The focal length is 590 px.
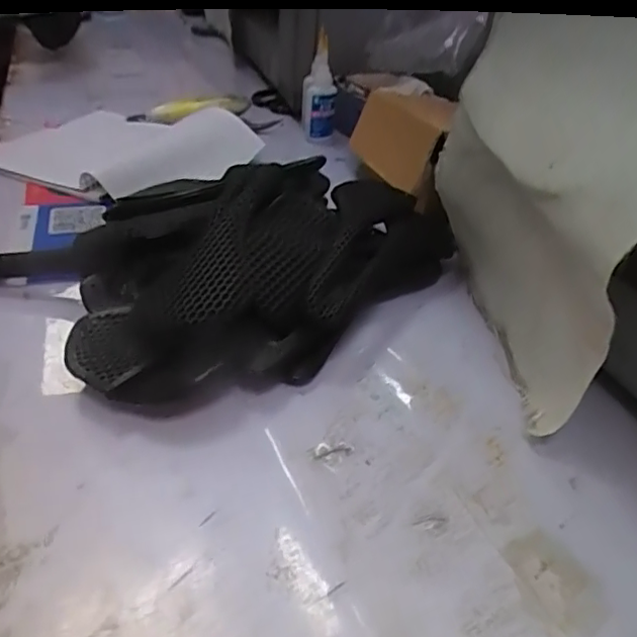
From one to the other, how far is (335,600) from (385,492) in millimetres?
76

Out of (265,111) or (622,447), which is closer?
(622,447)

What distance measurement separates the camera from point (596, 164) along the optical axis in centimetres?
33.0

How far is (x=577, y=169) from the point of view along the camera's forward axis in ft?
1.127

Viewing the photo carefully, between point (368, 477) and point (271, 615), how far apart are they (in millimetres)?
107

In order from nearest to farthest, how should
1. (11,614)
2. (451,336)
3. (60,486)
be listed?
1. (11,614)
2. (60,486)
3. (451,336)

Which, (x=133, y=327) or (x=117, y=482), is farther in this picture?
(x=133, y=327)

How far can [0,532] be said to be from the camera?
0.329 metres

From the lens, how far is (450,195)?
0.518m

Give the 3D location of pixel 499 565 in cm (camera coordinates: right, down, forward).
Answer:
(10.2, 13.9, 33.1)

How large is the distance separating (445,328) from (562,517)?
180mm

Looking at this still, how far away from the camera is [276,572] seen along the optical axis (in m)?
0.322

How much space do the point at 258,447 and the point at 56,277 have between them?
0.889ft

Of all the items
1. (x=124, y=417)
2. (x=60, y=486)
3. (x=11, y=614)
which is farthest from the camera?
(x=124, y=417)

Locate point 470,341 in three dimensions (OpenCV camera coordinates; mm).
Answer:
(125, 19, 483)

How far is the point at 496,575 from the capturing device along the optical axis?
0.326m

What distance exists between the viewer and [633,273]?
35.0 centimetres

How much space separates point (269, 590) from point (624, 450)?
25.1 centimetres

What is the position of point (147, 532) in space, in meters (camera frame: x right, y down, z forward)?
(-0.099, 0.123, 0.339)

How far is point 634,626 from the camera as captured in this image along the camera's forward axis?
12.09 inches

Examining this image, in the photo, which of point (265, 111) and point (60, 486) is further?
point (265, 111)

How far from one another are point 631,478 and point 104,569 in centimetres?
32.7

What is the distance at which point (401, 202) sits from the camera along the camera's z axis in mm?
538
